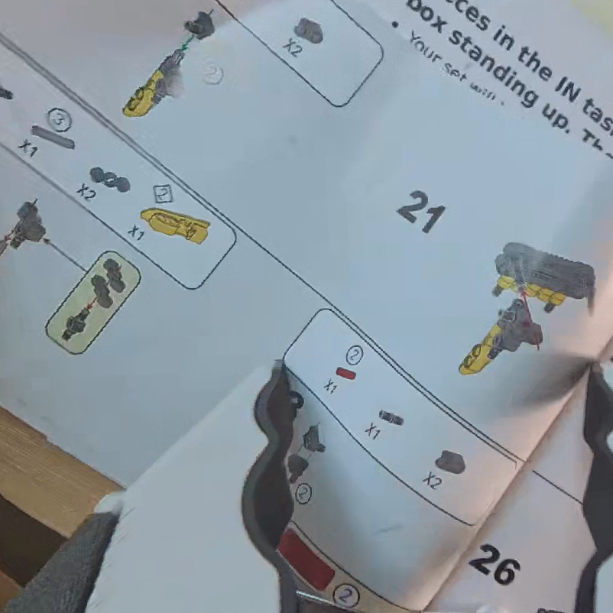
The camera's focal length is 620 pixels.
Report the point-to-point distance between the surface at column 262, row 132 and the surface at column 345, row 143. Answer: 2 cm.
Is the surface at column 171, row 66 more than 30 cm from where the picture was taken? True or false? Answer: False.
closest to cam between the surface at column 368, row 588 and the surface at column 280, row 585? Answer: The surface at column 280, row 585.
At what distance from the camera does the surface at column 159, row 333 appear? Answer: 15 cm.
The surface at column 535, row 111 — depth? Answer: 15 cm.
